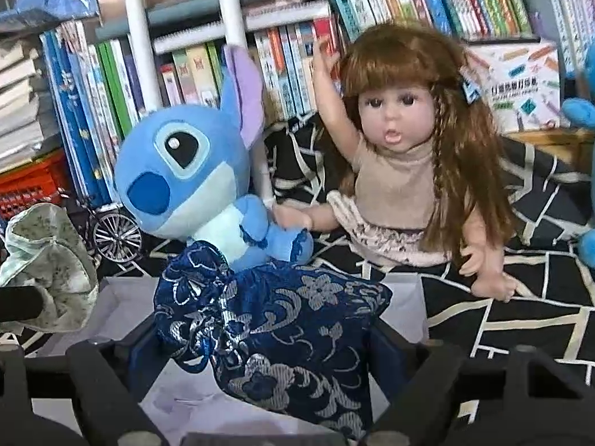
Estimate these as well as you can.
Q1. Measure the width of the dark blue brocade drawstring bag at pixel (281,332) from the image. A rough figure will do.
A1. 75 mm

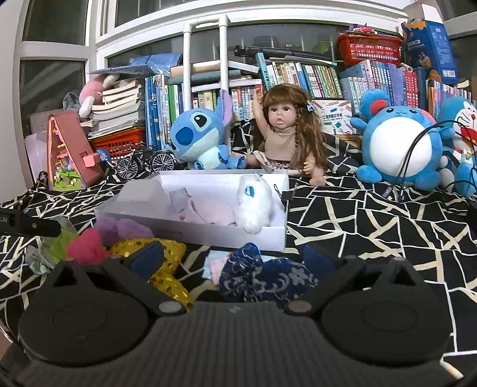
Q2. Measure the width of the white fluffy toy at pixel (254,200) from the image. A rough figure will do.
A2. 43 mm

